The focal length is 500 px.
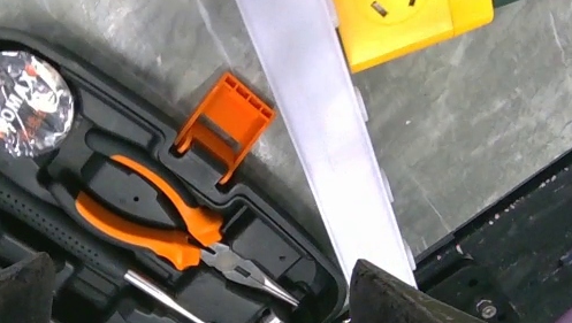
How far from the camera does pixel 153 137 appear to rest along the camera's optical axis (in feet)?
0.812

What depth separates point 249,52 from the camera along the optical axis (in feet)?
0.882

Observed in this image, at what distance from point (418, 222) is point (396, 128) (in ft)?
0.218

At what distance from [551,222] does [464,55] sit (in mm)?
129

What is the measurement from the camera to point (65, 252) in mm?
277

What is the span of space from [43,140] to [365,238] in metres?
0.166

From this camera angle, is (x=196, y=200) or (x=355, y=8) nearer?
(x=355, y=8)

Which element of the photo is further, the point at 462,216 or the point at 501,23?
the point at 462,216

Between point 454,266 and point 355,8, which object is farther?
point 454,266

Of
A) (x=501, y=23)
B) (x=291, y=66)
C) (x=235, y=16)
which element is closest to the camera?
(x=291, y=66)

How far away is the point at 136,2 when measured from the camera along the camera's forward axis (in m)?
0.251

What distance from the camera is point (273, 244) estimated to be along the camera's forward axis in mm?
283

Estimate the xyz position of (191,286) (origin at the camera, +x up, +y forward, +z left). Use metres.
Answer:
(-0.075, 0.288, 0.057)

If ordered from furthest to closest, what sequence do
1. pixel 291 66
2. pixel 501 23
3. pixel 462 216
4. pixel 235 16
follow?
pixel 462 216 > pixel 501 23 > pixel 235 16 > pixel 291 66

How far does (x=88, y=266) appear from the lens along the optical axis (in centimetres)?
28.3

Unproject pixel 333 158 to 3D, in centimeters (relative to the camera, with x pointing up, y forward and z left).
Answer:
(0.1, 21.1, -1.9)

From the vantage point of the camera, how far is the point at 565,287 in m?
0.352

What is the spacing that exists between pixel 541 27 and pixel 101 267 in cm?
27.6

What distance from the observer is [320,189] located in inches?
8.53

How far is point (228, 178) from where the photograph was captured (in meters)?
0.259

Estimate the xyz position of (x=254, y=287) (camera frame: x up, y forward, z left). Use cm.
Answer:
(-7.8, 30.3, 2.0)

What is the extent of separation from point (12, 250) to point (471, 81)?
0.902ft

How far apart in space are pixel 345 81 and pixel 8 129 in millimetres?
167
